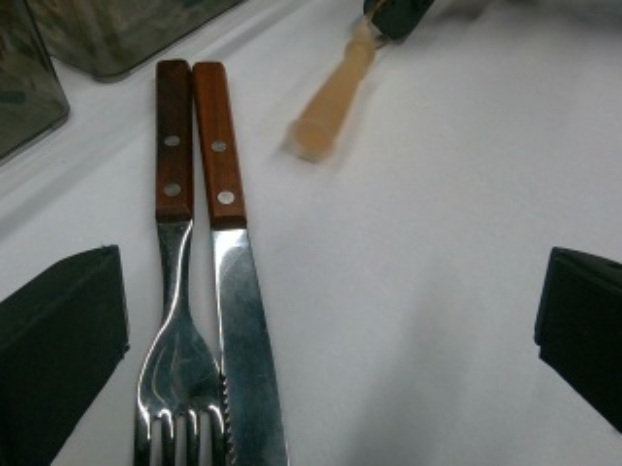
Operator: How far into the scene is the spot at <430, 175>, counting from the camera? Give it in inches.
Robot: Roughly 7.2 in from the viewpoint.
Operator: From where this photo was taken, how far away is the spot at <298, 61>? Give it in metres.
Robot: I'd estimate 0.228 m.
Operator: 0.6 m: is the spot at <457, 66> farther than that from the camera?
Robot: No.
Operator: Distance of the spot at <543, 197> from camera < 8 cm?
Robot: No.
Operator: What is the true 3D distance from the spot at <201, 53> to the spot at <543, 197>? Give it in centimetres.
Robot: Straight line: 18.3 cm.
